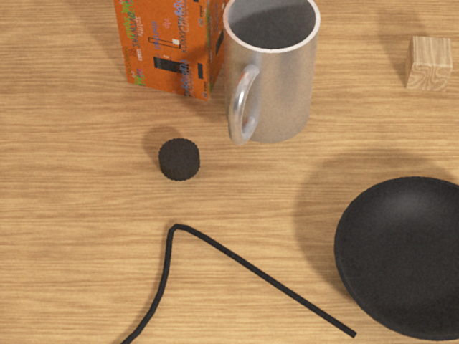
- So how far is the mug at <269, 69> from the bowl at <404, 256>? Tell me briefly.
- Around 162mm.
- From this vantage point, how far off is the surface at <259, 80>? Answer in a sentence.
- It's roughly 553mm from the lens.
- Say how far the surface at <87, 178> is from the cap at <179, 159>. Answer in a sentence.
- That's roughly 73mm.
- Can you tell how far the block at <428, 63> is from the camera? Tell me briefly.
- 615mm or so.
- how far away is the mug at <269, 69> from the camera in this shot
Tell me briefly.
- Roughly 542mm from the viewpoint.
